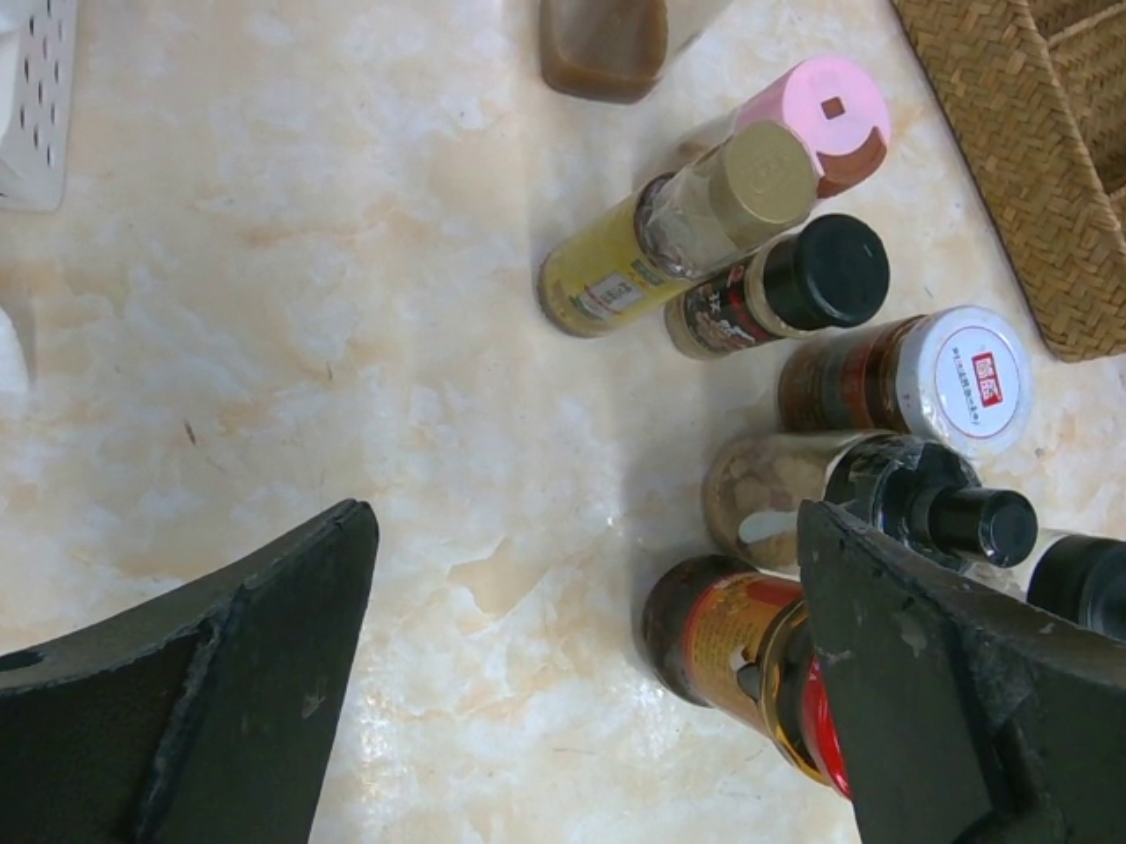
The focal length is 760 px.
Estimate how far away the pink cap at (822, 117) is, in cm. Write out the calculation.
True size ≈ 4.8 cm
Edge pixels: (777, 81), (879, 164)
Apparent size = √((879 − 777)² + (164 − 81)²) = 132 px
Depth = focal length × true size ÷ apparent size = 760 × 4.8 ÷ 132 = 27.6 cm
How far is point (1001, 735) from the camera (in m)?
0.077
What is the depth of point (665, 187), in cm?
23.2
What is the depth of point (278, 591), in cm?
10.3
